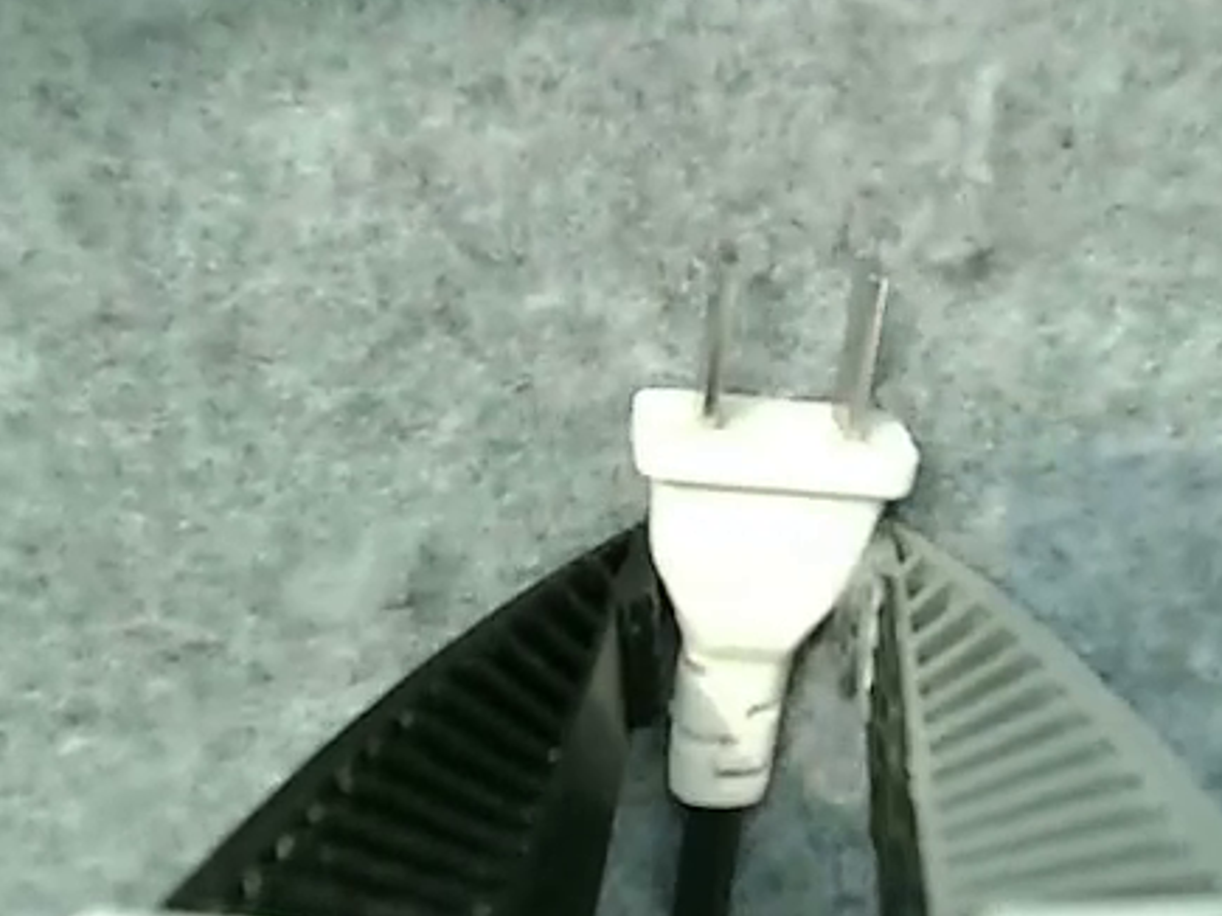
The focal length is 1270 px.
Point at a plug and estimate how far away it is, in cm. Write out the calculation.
Position in the image: (771, 490)
Endpoints: (648, 541), (880, 516)
Size in the image = √((880 - 648)² + (541 - 516)²) = 233 px
Actual size ≈ 2.2 cm
Distance = focal length · actual size / size in the image = 1270 · 2.2 / 233 = 12.0 cm
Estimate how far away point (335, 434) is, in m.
0.118
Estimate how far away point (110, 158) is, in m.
0.112
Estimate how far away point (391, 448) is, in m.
0.118
